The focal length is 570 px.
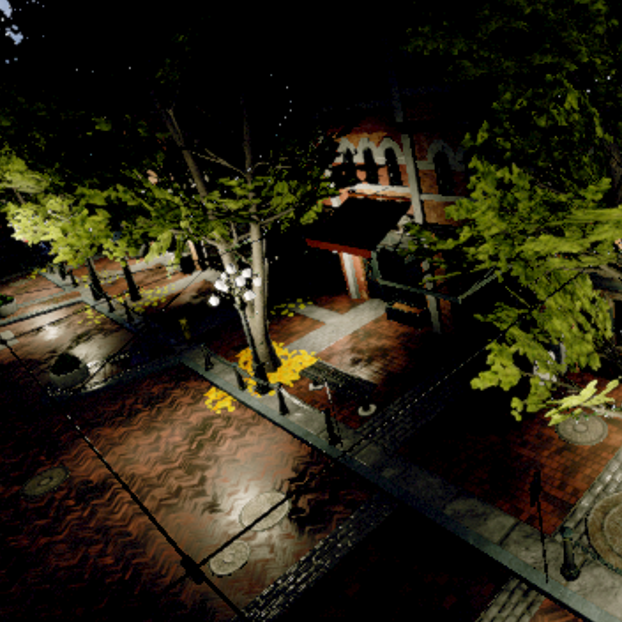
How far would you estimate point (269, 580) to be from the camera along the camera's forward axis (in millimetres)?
10631

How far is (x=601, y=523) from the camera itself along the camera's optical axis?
9410 mm

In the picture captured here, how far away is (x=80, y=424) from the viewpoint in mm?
17126

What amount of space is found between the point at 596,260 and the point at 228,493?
30.3 feet

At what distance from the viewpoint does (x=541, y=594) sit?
8.85 meters

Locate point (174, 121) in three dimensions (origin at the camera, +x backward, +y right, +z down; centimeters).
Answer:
(-1371, -324, -462)

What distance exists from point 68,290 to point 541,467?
23.9 metres

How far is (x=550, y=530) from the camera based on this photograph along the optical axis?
379 inches

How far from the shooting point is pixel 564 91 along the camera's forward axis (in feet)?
18.9

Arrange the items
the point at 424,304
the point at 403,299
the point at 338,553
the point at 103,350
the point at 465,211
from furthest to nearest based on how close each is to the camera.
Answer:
the point at 103,350 > the point at 403,299 > the point at 424,304 > the point at 338,553 > the point at 465,211

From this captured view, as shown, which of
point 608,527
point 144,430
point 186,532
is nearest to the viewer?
point 608,527

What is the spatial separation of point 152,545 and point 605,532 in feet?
27.4

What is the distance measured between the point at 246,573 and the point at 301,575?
1036 mm

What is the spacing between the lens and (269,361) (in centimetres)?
1664

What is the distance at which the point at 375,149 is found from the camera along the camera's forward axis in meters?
16.1

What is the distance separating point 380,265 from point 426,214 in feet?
13.0

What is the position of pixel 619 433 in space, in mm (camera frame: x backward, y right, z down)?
(-11078, 6247, 2471)

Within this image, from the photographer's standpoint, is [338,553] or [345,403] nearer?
[338,553]

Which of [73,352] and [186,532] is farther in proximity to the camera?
[73,352]

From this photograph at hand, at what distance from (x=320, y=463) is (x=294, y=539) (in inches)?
78.0

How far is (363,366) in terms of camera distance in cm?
1588

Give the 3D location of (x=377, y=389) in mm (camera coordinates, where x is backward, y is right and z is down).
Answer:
(-14709, 1761, 1938)
